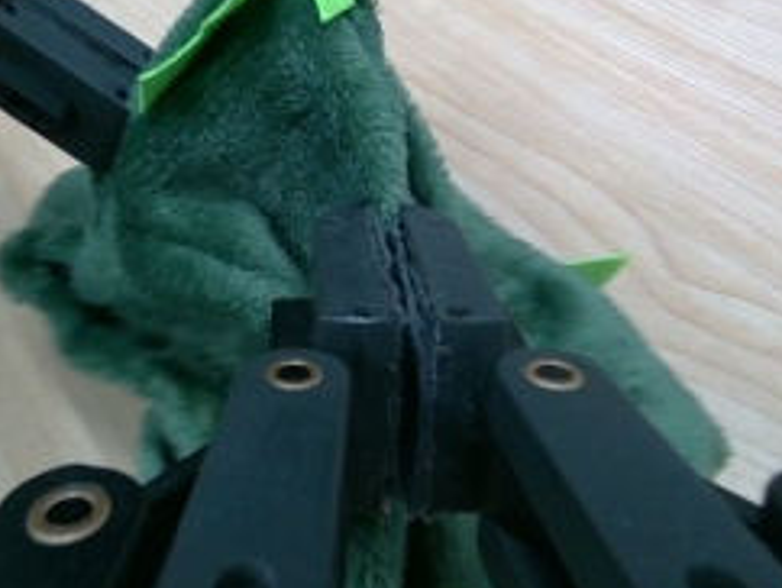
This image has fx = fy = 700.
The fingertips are 8 cm off the table.
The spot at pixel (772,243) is 0 cm above the table.
